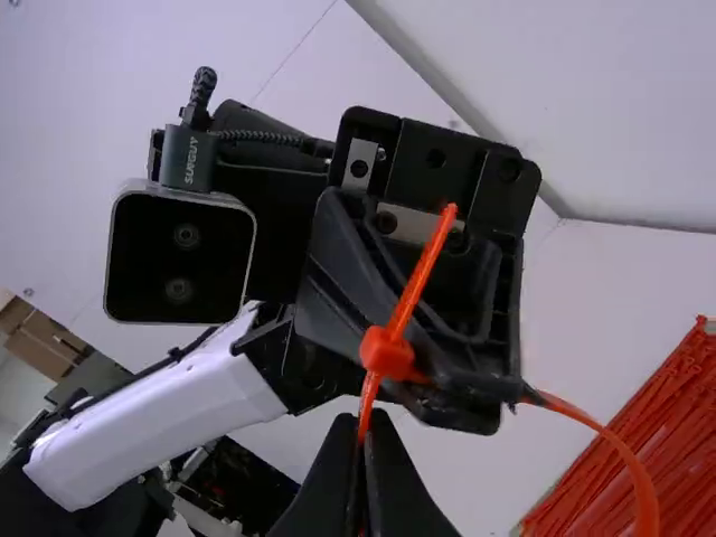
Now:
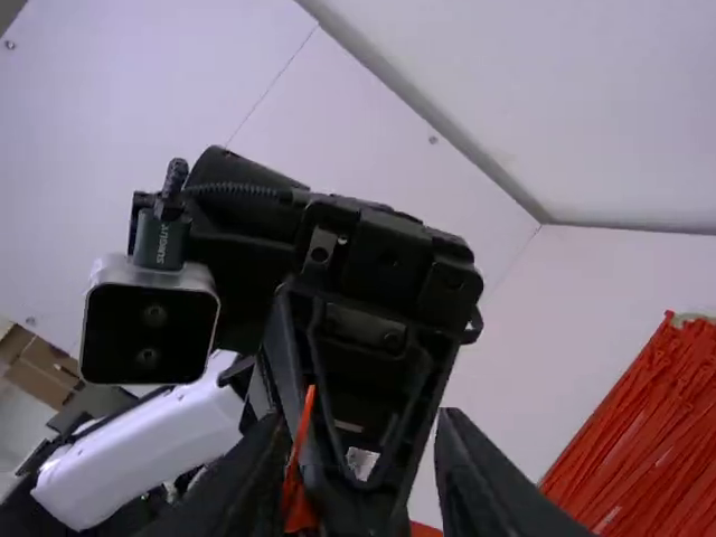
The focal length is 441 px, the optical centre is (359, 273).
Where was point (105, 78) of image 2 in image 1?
[114, 42]
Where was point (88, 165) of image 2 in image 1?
[93, 132]
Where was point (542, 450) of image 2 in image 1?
[555, 454]
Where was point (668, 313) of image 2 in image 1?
[700, 318]
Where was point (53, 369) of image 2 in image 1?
[53, 341]
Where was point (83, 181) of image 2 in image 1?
[87, 150]
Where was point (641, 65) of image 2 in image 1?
[698, 46]
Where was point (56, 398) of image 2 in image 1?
[56, 371]
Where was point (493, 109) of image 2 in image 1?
[522, 93]
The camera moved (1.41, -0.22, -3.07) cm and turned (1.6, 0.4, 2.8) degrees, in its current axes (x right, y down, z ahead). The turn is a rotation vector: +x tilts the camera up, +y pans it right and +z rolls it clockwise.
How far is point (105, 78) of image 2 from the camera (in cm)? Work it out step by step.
In image 1: (114, 42)
Lens distortion: small
Without the rotation = (114, 42) rotated by (-1.6, -0.4, -2.8) degrees = (103, 69)
Disparity in y = 69 − 78 = -9 px, too small to triangulate
Estimated depth ≈ 74.9 cm
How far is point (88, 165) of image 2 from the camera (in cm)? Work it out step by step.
In image 1: (93, 132)
Lens distortion: small
Without the rotation = (93, 132) rotated by (-1.6, -0.4, -2.8) degrees = (85, 158)
Disparity in y = 158 − 165 = -7 px, too small to triangulate
Estimated depth ≈ 76.1 cm
